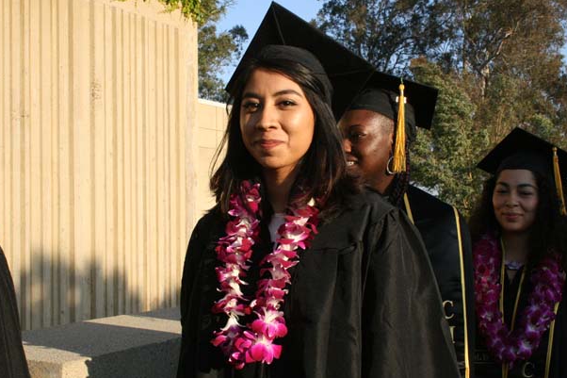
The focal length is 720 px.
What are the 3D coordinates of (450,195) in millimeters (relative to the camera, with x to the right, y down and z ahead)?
(4053, 159, 17461)

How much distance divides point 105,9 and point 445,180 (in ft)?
36.6

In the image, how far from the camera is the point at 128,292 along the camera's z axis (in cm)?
815

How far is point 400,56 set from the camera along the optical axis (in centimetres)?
3011

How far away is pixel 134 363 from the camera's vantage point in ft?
9.30

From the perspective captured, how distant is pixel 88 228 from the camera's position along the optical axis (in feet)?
24.6

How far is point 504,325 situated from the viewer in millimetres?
3534

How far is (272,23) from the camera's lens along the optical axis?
8.63 feet

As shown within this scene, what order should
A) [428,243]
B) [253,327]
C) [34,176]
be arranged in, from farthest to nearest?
[34,176]
[428,243]
[253,327]

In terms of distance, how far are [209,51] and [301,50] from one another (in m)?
21.0

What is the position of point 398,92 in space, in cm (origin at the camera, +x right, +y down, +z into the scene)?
(55, -46, 342)

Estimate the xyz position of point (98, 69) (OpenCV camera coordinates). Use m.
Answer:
(-1.98, -1.28, 7.64)

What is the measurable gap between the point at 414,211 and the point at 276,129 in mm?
1283

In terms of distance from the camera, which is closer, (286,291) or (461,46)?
(286,291)

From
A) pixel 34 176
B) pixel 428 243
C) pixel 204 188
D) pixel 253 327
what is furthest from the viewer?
pixel 204 188

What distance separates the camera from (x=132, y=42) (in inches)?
322

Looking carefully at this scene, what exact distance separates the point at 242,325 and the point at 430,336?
560mm

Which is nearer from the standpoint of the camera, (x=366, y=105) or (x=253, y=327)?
(x=253, y=327)

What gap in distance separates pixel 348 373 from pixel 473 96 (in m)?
23.4

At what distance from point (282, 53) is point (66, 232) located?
541 centimetres

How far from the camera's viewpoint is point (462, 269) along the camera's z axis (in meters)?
3.16

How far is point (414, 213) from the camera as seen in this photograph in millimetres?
3305

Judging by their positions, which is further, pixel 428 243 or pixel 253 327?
pixel 428 243
